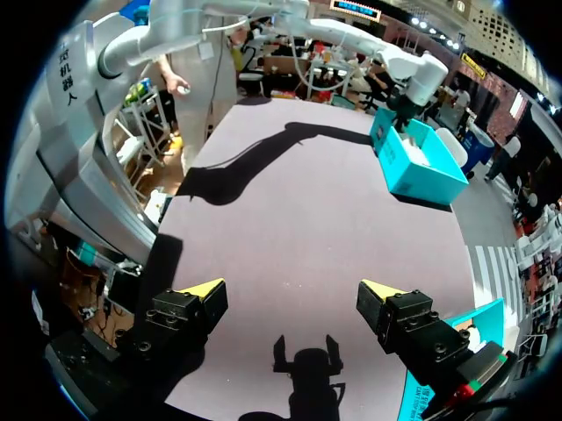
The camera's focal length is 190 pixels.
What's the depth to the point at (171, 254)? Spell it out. Thirty-six centimetres
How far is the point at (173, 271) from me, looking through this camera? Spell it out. Thirty-four centimetres
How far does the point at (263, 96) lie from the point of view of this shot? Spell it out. Two hundred twenty-seven centimetres
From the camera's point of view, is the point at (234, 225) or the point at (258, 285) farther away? The point at (234, 225)
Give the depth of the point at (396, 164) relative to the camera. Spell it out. Fifty centimetres
